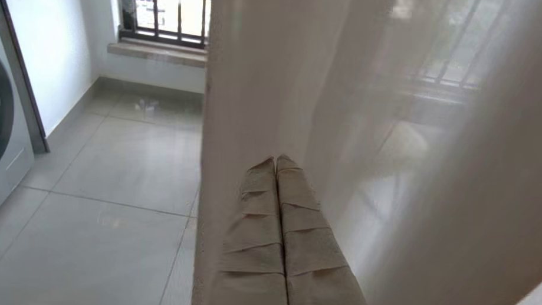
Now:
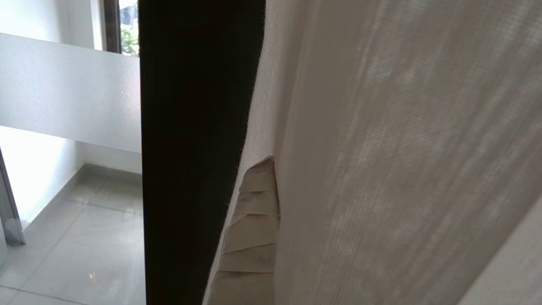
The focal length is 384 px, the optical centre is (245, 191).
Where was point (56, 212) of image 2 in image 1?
[76, 123]
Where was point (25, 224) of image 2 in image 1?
[47, 131]
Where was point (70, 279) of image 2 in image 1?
[99, 182]
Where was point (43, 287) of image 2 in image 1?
[74, 189]
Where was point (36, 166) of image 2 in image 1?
[54, 70]
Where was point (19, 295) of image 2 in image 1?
[50, 195]
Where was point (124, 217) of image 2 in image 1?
[145, 127]
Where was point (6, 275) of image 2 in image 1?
[35, 179]
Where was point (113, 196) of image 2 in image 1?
[131, 107]
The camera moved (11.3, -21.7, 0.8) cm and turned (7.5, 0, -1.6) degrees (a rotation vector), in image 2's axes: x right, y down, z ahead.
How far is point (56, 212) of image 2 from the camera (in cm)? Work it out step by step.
In image 1: (76, 123)
Lens distortion: small
Without the rotation = (76, 123) rotated by (-7.5, 0, 1.6) degrees = (80, 169)
Shift in y = 169 - 212 = -43 px
Pixels from centre = 169 - 191 = -22 px
Depth = (focal length × move down - pixels from centre × move ahead) / shift = (384 × (-21.7) - (-22) × 0.8) / (-43) = (-8332.8 - (-17.6)) / (-43) = -8315.2 / (-43) = 193.4 cm
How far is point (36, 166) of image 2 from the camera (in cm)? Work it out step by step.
In image 1: (54, 70)
Lens distortion: small
Without the rotation = (54, 70) rotated by (-7.5, 0, 1.6) degrees = (63, 118)
Shift in y = 118 - 166 = -48 px
Pixels from centre = 118 - 191 = -73 px
Depth = (focal length × move down - pixels from centre × move ahead) / shift = (384 × (-21.7) - (-73) × 0.8) / (-48) = (-8332.8 - (-58.4)) / (-48) = -8274.4 / (-48) = 172.4 cm
